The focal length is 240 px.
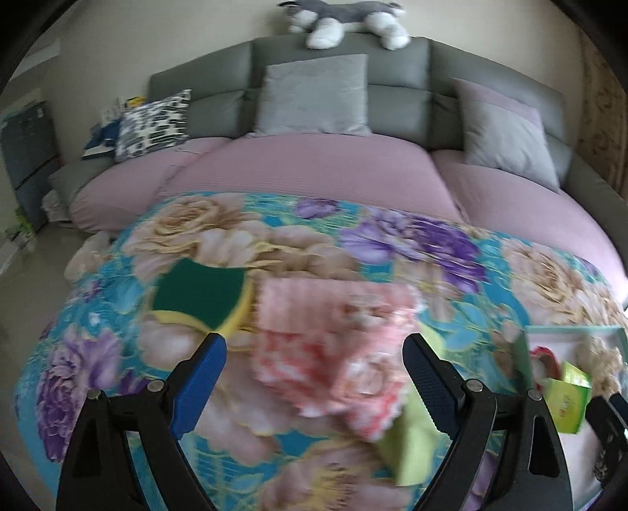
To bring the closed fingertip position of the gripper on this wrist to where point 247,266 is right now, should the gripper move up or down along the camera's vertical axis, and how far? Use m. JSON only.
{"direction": "up", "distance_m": 0.040}

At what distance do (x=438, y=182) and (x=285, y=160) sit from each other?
0.366 metres

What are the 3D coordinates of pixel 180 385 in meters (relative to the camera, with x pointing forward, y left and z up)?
(0.071, 0.048, -0.041)

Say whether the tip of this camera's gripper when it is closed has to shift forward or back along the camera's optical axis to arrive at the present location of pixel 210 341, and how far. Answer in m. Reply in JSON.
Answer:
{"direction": "back", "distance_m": 0.029}

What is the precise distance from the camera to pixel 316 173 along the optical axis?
1.538ft

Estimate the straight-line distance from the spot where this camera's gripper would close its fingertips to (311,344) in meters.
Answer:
0.048

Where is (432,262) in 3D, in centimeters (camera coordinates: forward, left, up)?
(27.8, -15.1, 1.1)

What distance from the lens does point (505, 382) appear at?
0.529ft

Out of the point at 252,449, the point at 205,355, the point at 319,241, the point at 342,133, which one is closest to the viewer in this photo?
the point at 205,355

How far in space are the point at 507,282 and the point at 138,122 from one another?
1.396 metres

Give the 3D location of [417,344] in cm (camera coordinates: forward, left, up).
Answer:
(10.0, -4.8, -3.4)

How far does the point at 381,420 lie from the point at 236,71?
1.322 meters

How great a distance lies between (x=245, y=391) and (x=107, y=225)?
0.902 metres

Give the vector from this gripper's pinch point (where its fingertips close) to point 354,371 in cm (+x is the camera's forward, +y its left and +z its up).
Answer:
(0.4, -2.5, -2.6)

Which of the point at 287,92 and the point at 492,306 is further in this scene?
the point at 287,92

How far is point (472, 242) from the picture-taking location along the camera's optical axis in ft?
0.996

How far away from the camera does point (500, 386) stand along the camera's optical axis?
0.159 m

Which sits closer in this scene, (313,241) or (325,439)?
(325,439)

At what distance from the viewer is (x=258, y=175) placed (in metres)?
0.484

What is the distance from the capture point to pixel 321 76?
2.128 ft

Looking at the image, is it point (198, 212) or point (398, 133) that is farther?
point (398, 133)

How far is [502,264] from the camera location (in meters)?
0.269

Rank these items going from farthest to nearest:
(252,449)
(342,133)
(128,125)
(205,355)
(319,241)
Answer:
(128,125) > (342,133) > (319,241) > (252,449) > (205,355)

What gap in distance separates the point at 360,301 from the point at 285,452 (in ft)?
0.442

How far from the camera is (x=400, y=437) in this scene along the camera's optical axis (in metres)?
0.135

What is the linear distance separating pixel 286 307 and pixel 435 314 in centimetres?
15.3

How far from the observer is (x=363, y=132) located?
2.189 ft
